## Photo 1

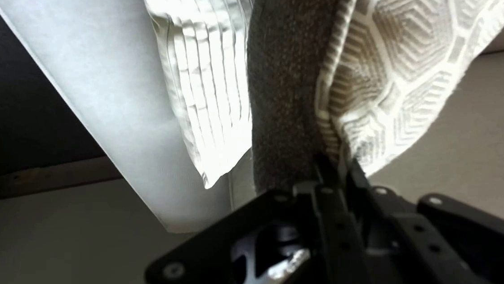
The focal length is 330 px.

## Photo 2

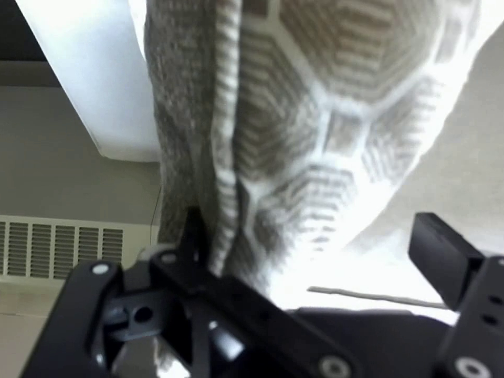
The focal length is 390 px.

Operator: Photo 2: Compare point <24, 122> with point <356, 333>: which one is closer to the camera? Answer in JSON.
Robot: {"value": "point <356, 333>"}
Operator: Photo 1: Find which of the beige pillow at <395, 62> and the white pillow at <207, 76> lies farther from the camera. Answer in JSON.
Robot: {"value": "white pillow"}
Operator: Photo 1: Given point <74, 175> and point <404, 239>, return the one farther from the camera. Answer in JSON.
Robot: {"value": "point <74, 175>"}
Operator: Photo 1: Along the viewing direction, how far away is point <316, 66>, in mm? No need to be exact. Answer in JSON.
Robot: {"value_mm": 160}
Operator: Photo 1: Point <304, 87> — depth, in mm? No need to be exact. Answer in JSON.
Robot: {"value_mm": 165}
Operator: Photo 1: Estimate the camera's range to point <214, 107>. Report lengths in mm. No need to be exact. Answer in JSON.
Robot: {"value_mm": 455}
